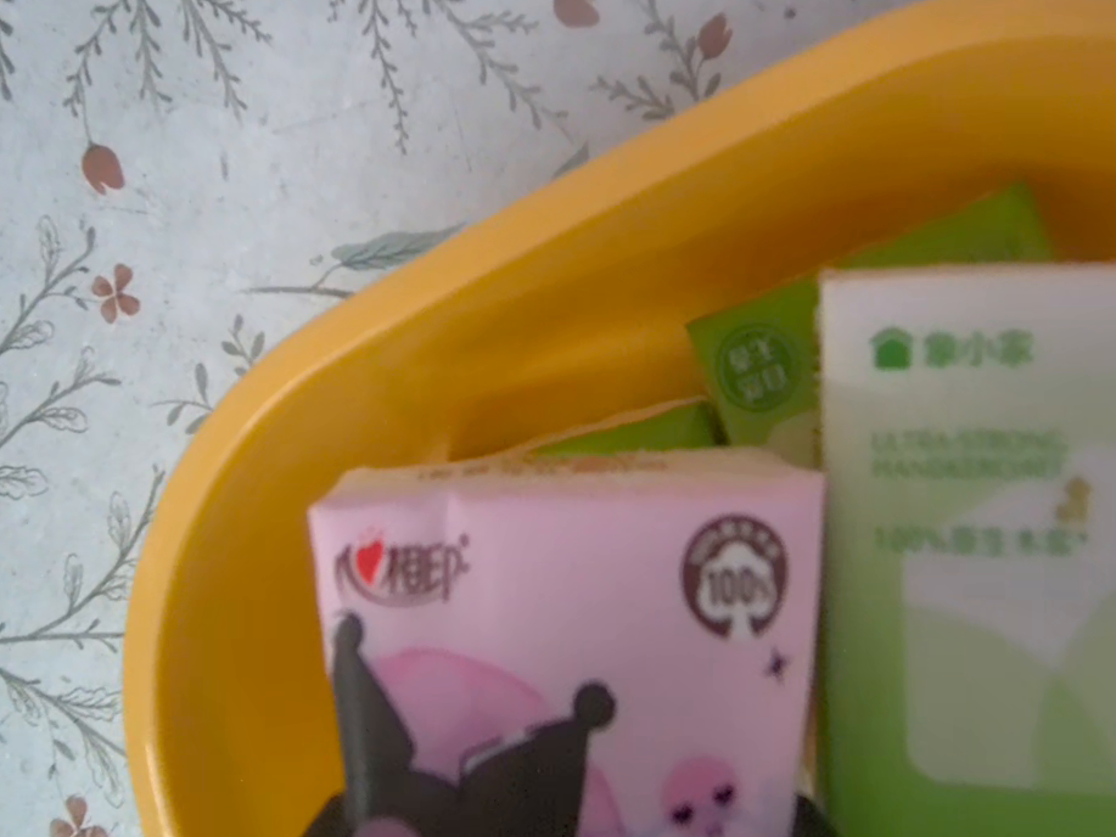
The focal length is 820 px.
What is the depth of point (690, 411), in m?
0.132
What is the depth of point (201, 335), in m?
0.180
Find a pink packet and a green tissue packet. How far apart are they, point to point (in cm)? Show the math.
Pink packet: at (572, 616), depth ≈ 7.8 cm
Green tissue packet: at (1083, 428), depth ≈ 8.8 cm
Gap in the image plane ≈ 5.7 cm
Depth gap = 8.8 - 7.8 = 1.0 cm
Total distance = √(gap in the image plane² + depth gap²) = √(5.7² + 1.0²) = 5.8 cm
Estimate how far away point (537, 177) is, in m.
0.164
